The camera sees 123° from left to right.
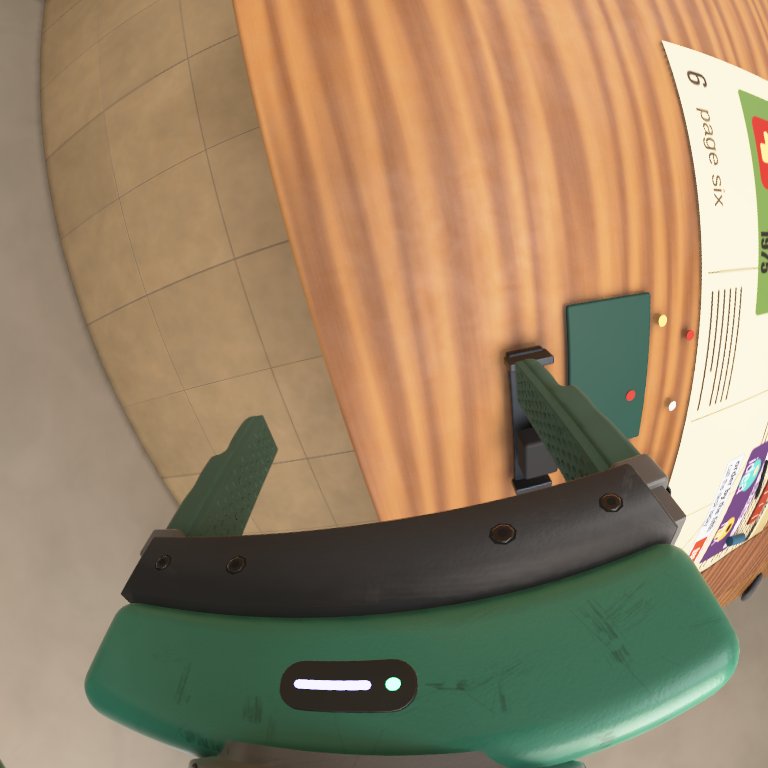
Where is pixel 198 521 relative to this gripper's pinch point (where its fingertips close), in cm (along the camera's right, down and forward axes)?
(-5.9, 3.1, -5.8)

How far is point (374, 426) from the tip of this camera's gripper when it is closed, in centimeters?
29.9

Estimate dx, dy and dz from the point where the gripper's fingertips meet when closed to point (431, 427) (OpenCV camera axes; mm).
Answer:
(58, 44, 296)

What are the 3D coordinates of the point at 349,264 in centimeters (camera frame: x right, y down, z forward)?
(-3.7, -12.7, 36.4)

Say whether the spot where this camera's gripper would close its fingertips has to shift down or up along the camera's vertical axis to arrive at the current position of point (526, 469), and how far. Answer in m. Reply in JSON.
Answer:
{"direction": "down", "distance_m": 0.090}

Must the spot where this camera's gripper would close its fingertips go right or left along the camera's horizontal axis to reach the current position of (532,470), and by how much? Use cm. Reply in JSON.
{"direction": "right", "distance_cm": 17.4}

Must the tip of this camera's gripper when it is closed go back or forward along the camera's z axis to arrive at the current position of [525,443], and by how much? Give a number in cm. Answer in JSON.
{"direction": "forward", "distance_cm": 22.9}

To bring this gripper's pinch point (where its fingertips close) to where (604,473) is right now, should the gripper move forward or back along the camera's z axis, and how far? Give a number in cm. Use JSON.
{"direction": "back", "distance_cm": 9.4}

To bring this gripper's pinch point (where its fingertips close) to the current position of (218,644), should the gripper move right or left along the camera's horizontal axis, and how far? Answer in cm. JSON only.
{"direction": "left", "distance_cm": 2.9}

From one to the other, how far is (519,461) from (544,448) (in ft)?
0.150

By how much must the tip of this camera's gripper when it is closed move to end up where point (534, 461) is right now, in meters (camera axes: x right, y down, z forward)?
(0.173, 0.080, 0.234)

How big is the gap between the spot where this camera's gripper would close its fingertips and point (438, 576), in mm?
104

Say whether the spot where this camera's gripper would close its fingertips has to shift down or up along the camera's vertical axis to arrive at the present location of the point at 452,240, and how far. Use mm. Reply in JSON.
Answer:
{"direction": "up", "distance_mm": 162}

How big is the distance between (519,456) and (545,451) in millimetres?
39

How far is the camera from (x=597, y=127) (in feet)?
0.927

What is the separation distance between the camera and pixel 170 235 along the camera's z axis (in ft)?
3.317

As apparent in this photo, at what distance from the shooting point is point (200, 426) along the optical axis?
1.333m

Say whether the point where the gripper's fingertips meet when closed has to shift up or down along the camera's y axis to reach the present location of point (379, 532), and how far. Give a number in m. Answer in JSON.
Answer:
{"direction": "down", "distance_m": 0.016}

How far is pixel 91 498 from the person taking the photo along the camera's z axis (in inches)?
40.05

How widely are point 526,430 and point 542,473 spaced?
5.7cm
